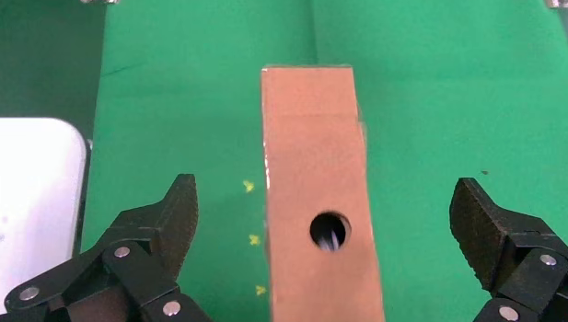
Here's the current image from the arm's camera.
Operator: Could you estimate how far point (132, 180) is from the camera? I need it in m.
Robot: About 0.482 m from the camera.
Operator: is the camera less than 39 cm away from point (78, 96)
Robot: nope
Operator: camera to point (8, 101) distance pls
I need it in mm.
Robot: Estimated at 542 mm.
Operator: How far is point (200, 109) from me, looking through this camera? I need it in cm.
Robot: It's roughly 49.8 cm from the lens.
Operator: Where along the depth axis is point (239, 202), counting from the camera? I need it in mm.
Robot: About 460 mm from the camera.
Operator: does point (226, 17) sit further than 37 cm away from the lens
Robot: yep
